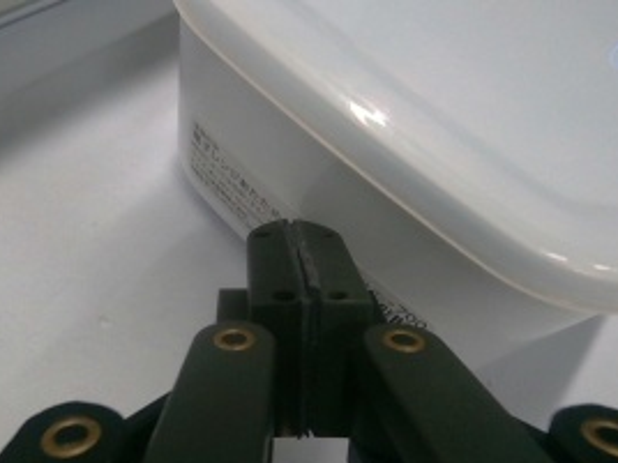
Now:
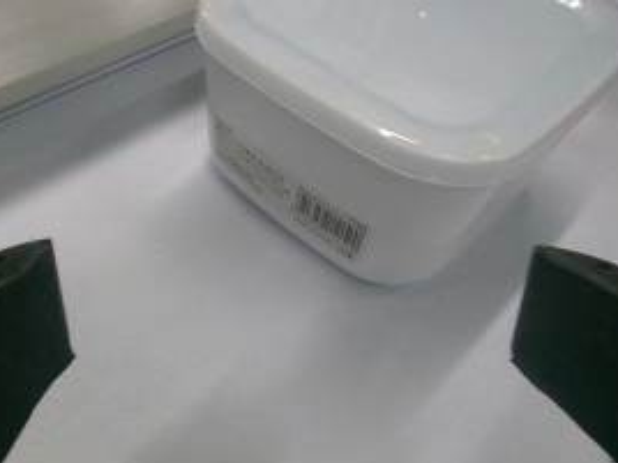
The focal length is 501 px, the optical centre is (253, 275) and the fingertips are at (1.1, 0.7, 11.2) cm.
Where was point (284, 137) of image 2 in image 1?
[310, 182]
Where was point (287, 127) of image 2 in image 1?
[317, 172]
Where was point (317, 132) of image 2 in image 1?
[371, 192]
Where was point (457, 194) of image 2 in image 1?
[556, 312]
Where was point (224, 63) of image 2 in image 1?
[223, 57]
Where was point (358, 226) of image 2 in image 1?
[413, 321]
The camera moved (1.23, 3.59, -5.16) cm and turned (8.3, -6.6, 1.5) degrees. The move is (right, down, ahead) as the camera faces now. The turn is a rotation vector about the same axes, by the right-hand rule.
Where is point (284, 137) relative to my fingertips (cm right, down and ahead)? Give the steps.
Match in image 1: (310, 182)
Lens distortion: small
Without the rotation = (310, 182) rotated by (-8.3, 6.6, -1.5) degrees = (367, 252)
Parallax in y = 252 - 137 = 115 px
Pixels from centre = 252 - 275 = -23 px
Depth = (focal length * move down - pixels from centre * move ahead) / parallax = (501 * 3.59 - (-23) * (-5.16)) / 115 = (1798.59 - 118.68) / 115 = 1679.91 / 115 = 14.6 cm
Right of the camera = (x - centre x) * depth / focal length = (284 - 253) * 14.6 / 501 = 0.9 cm
Down from the camera = (y - centre y) * depth / focal length = (137 - 275) * 14.6 / 501 = -4.0 cm
From the fingertips = (right, down, depth) - fingertips = (0.9, -4.0, 14.6) - (1.1, 0.7, 11.2) = (-0.2, -4.7, 3.4) cm
Between the fingers? no
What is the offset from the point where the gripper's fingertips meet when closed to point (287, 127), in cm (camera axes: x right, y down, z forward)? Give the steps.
Match in image 1: (317, 172)
Lens distortion: small
Without the rotation = (317, 172) rotated by (-8.3, 6.6, -1.5) degrees = (373, 242)
Parallax in y = 242 - 127 = 115 px
Pixels from centre = 242 - 275 = -33 px
Depth = (focal length * move down - pixels from centre * move ahead) / parallax = (501 * 3.59 - (-33) * (-5.16)) / 115 = (1798.59 - 170.28) / 115 = 1628.31 / 115 = 14.2 cm
Right of the camera = (x - centre x) * depth / focal length = (287 - 253) * 14.2 / 501 = 1.0 cm
Down from the camera = (y - centre y) * depth / focal length = (127 - 275) * 14.2 / 501 = -4.2 cm
From the fingertips = (right, down, depth) - fingertips = (1.0, -4.2, 14.2) - (1.1, 0.7, 11.2) = (-0.1, -4.9, 3.0) cm
Between the fingers? no
